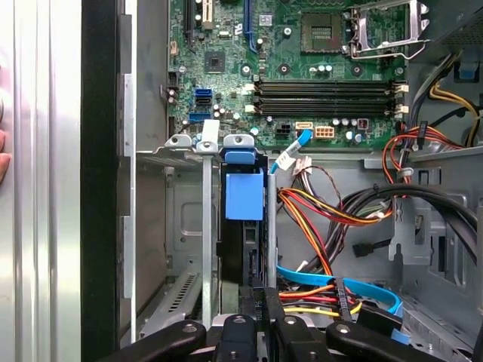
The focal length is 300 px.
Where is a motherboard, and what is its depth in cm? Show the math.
Position in the image: (266, 67)
Edges: (168, 74), (404, 74)
Size in pixels = 404 - 168 = 236 px
Actual size ≈ 24.4 cm
Depth = focal length * actual size / size in pixels = 300 * 24.4 / 236 = 31.0 cm
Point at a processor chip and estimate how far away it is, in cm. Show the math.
Position in the image: (321, 28)
Edges: (301, 33), (341, 33)
Size in pixels = 341 - 301 = 40 px
Actual size ≈ 4.1 cm
Depth = focal length * actual size / size in pixels = 300 * 4.1 / 40 = 30.8 cm
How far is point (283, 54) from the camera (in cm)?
30.9
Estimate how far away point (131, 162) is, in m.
0.161
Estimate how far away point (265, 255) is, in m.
0.180
